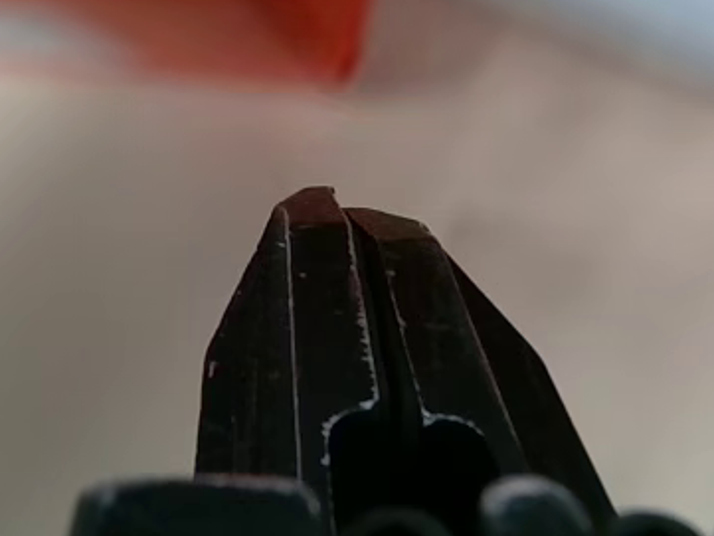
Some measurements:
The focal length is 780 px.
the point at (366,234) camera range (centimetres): 8.6
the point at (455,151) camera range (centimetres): 13.6
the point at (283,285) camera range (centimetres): 7.5
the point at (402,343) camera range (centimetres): 7.1
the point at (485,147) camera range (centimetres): 13.6
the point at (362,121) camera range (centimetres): 13.9
